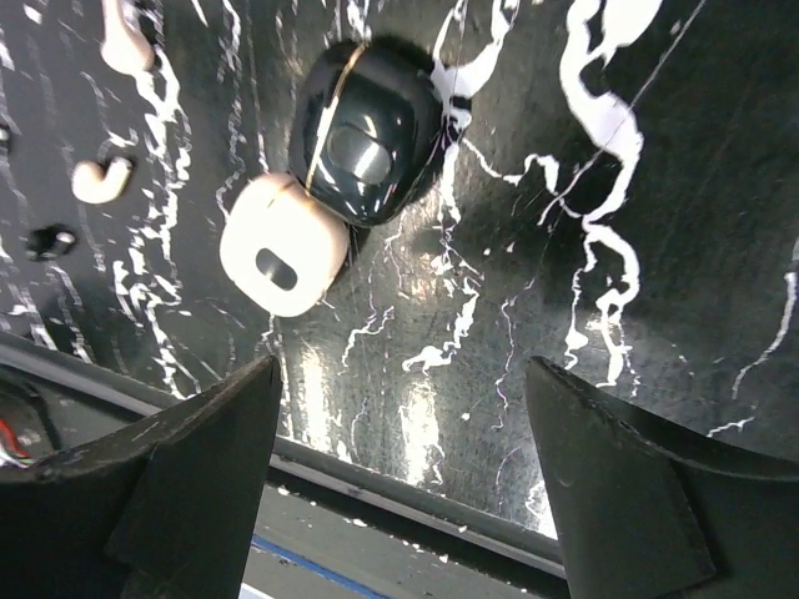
<question>On which side, left or right, of the fingers is the earbud at [95, 186]?
A: left
B: right</question>
<answer>A</answer>
<question>What lateral offset separates the cream-white charging case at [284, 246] from the gripper's fingertips?
A: right by 1.6 inches
B: left by 1.6 inches</question>
<answer>B</answer>
<question>How much more forward travel do the fingers need to be level with the earbud at [95, 186]?
A: 6.0 inches
B: 4.1 inches
C: 2.0 inches
D: 2.9 inches</question>
<answer>B</answer>
<question>Give the depth of the cream-white charging case relative to the camera.
A: 6.8 inches
B: 14.0 inches
C: 9.8 inches
D: 4.8 inches</question>
<answer>A</answer>
